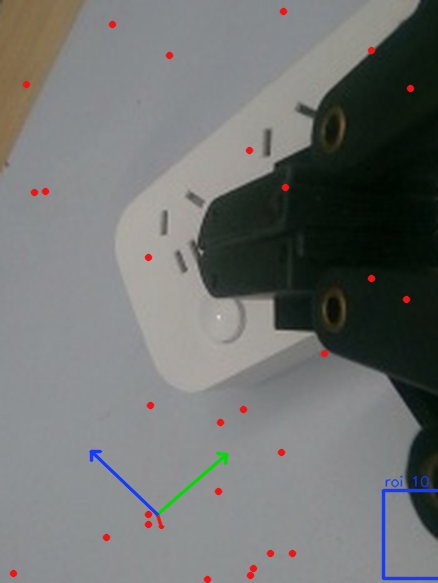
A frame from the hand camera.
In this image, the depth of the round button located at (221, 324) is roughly 16 centimeters.
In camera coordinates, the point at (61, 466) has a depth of 25 centimeters.
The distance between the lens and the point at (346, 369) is 17 centimeters.
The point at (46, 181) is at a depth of 26 centimeters.
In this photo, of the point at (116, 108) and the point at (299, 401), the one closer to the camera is the point at (299, 401).
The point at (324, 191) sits 7 centimeters from the camera.
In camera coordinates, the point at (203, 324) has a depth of 16 centimeters.
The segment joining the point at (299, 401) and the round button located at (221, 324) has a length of 4 centimeters.
